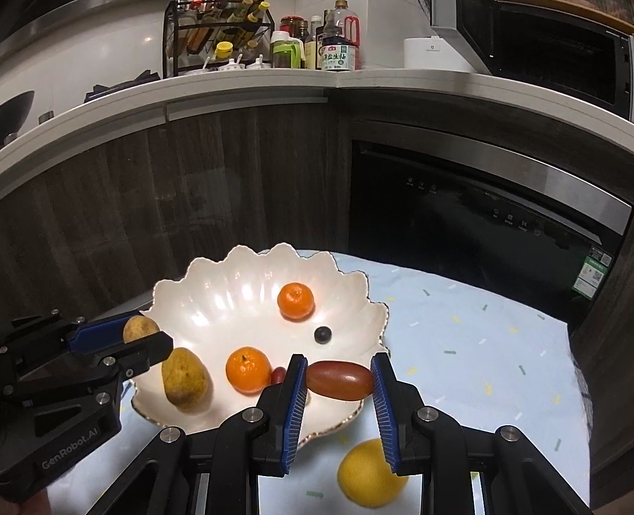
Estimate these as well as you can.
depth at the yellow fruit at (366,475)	151 mm.
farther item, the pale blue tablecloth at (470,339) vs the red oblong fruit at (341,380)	The pale blue tablecloth.
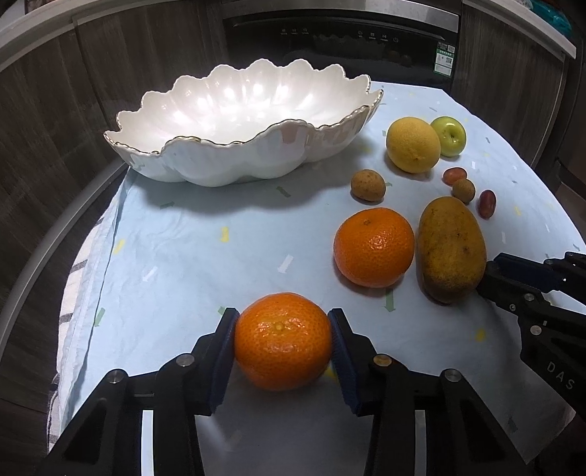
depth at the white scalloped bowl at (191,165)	141 mm.
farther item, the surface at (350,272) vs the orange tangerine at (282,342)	The surface at (350,272).
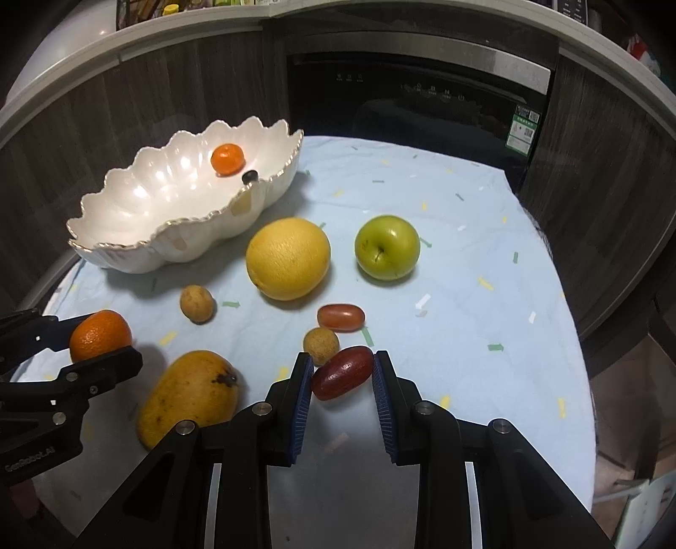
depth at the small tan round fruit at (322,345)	144 mm.
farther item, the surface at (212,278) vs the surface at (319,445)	The surface at (212,278).
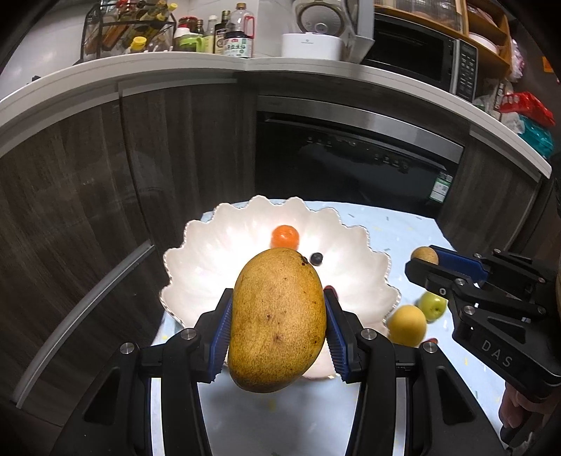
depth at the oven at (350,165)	540 mm.
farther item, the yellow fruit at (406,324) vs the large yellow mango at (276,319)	The yellow fruit.
